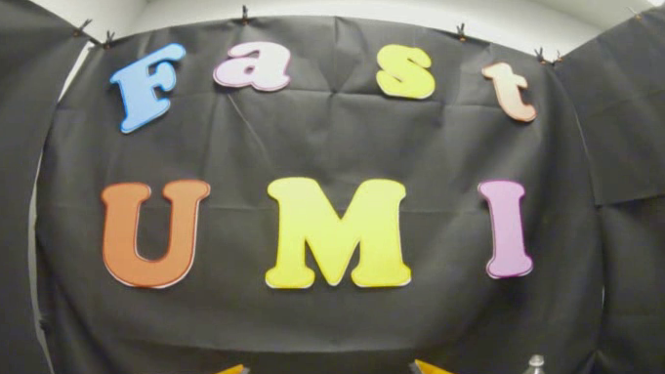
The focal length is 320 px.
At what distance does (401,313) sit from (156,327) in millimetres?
572

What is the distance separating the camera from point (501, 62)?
3.473 feet

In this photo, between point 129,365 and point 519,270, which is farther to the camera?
point 519,270

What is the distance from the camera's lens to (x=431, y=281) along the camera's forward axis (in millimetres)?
696

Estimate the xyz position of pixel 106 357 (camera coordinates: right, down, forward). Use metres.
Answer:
(-0.570, 0.444, 0.532)

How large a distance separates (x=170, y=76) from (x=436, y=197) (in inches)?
36.29

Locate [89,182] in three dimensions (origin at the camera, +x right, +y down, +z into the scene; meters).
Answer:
(-0.688, -0.061, 0.726)

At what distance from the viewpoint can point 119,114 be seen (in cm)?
83.5

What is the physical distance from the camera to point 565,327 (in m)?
0.67

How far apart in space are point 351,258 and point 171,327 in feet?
1.51

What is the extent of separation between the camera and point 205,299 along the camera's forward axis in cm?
63.2

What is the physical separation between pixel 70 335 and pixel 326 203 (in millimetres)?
805

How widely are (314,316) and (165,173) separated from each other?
56.9 cm

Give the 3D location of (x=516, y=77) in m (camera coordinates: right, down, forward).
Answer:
(0.689, -0.527, 1.023)

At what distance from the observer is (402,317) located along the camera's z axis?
0.65m

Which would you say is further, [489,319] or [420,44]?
[420,44]

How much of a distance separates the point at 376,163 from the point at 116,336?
0.84 meters

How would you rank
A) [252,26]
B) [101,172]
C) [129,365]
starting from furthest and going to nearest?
[252,26] → [101,172] → [129,365]

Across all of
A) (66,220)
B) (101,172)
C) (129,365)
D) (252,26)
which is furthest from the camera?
(252,26)

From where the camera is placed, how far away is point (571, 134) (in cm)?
91.4

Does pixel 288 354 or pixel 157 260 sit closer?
pixel 288 354

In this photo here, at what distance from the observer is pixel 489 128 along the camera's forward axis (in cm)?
91.9

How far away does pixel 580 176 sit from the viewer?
849 mm
